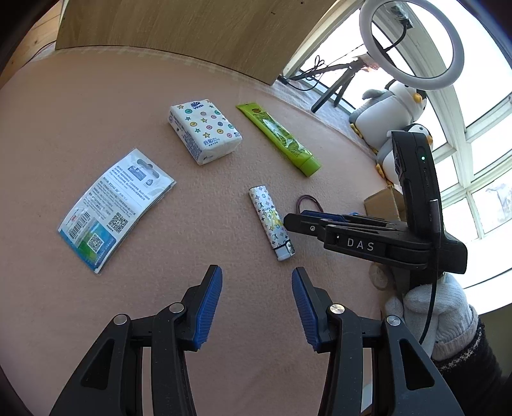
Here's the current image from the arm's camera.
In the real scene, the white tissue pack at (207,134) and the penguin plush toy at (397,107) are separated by 549 millimetres, point to point.
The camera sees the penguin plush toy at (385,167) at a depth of 445 millimetres.
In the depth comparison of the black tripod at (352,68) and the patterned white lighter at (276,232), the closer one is the patterned white lighter.
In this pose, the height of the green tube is 22 millimetres.
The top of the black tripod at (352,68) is 165 millimetres above the tabletop.
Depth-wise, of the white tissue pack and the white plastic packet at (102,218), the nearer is the white plastic packet.
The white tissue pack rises 29 millimetres from the tabletop.
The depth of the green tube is 254 millimetres.
